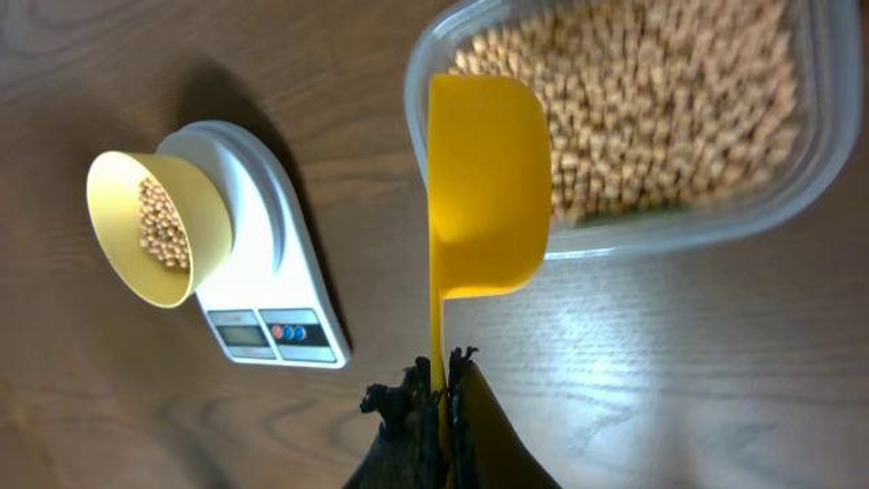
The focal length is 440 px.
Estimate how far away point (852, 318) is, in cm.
21.8
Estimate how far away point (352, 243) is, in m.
0.34
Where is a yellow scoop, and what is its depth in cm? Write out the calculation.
Location: (490, 178)
Opposite edges: (429, 232), (547, 232)
Span in the image = 547 - 429 = 118 px
Actual span ≈ 2.8 cm
Depth = focal length · actual span / span in the image = 440 · 2.8 / 118 = 10.4 cm
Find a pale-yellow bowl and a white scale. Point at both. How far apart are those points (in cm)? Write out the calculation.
Pale-yellow bowl: pixel (164, 285), depth ≈ 35.3 cm
White scale: pixel (264, 296), depth ≈ 37.4 cm
Offset in the image plane ≈ 7.3 cm
Depth offset = 37.4 - 35.3 = 2.1 cm
Total distance = √(offset in the image plane² + depth offset²) = √(7.3² + 2.1²) = 7.6 cm
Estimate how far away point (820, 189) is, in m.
0.15
